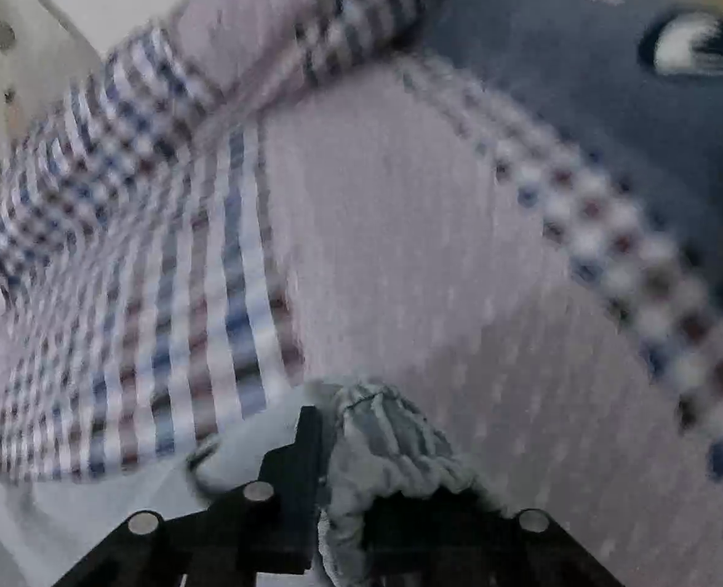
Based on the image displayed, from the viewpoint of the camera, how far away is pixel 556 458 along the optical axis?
0.654ft

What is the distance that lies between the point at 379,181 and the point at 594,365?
0.938 feet

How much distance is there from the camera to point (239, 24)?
18.35 inches

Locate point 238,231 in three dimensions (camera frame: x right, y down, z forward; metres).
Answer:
(-0.143, -0.074, 0.427)

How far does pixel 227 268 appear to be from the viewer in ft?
1.300

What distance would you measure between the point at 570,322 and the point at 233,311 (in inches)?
11.69

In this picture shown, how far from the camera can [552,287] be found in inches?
10.69

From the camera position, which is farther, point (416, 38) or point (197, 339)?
point (416, 38)

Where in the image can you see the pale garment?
(55, 514)

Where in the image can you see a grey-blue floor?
(651, 137)

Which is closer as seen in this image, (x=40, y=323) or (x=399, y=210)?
(x=399, y=210)

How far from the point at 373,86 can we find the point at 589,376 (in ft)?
1.757

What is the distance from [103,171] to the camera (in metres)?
0.552

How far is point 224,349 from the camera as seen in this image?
33.6 centimetres

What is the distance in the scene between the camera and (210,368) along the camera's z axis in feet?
1.080

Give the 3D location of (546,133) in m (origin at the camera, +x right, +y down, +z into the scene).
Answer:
(0.212, -0.184, 0.371)

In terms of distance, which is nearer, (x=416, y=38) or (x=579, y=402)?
(x=579, y=402)

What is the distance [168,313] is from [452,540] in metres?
0.404

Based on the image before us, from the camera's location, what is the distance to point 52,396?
15.35 inches
